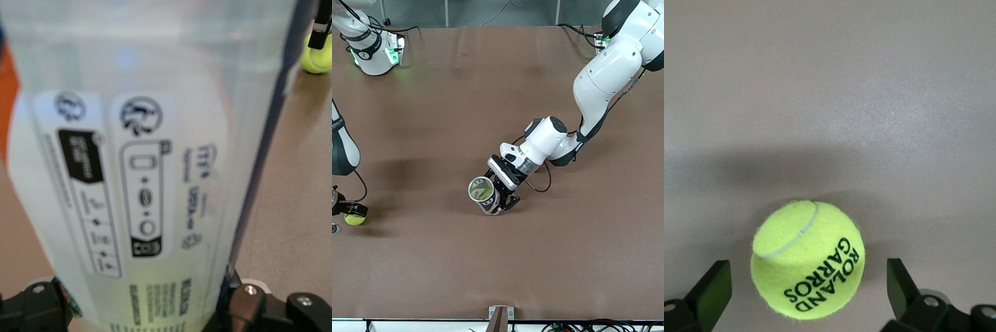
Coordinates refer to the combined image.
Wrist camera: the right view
deeper of the yellow-green tennis ball seen at (808, 259) and point (768, 151): Point (768, 151).
point (821, 67) depth (from camera): 7.3 in.
point (968, 293) distance from viewpoint: 7.7 in.
farther-by point (912, 145) vs point (832, 303): 2.0 in.
Euclidean distance the yellow-green tennis ball seen at (808, 259) to point (968, 293): 5.4 in.
distance camera to point (761, 229): 6.1 in.
point (765, 275) depth from viewpoint: 5.4 in.
